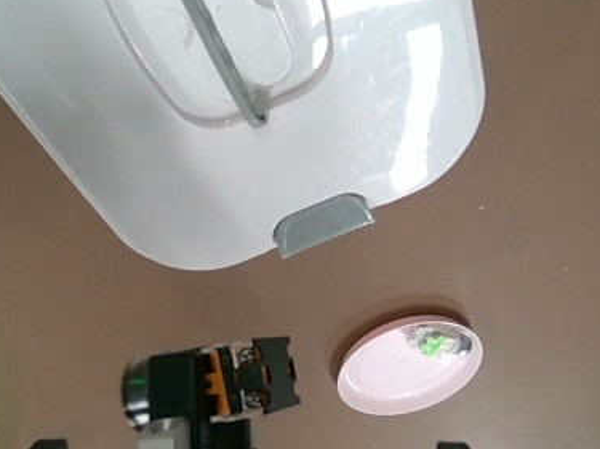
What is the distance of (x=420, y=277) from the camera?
68.1 cm

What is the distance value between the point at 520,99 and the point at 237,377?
0.384 meters

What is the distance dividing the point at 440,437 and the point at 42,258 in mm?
641

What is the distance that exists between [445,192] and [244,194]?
0.969 ft

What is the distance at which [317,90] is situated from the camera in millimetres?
336

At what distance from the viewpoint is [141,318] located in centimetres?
64.3

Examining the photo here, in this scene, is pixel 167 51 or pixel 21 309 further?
pixel 21 309

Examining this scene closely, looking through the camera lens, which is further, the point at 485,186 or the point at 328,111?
the point at 485,186

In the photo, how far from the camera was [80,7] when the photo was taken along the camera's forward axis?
0.289 metres

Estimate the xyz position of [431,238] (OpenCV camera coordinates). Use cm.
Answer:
(13.6, 1.5, 64.5)

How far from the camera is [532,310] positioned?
75.9 cm

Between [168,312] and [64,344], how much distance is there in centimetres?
11.6

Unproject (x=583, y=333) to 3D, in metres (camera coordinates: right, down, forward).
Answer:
(0.371, 0.143, 0.812)

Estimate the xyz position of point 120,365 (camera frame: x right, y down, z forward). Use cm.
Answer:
(-20.0, 15.7, 68.4)

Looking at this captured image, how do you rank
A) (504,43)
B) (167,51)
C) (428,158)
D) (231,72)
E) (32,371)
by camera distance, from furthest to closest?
1. (32,371)
2. (504,43)
3. (428,158)
4. (167,51)
5. (231,72)

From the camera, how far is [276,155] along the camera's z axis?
14.04 inches

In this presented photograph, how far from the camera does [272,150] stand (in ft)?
1.164

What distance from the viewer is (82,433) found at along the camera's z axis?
75.3 cm

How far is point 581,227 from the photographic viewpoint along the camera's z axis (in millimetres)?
677

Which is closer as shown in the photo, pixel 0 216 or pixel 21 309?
pixel 0 216

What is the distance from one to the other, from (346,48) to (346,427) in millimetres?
652

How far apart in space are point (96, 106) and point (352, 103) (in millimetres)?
136

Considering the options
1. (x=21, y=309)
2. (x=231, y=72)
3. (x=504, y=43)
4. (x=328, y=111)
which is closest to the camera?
(x=231, y=72)
